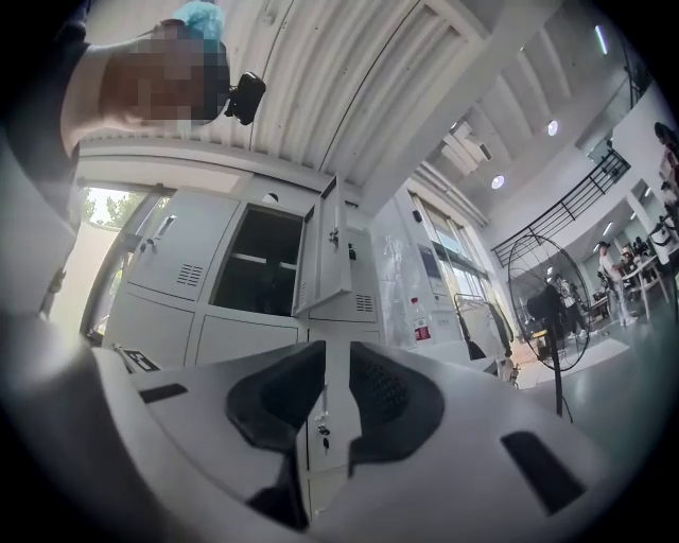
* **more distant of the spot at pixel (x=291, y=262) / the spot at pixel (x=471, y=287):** The spot at pixel (x=471, y=287).
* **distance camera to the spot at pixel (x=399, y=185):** 137.1 cm.
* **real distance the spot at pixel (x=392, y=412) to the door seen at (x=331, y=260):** 33.0 cm.
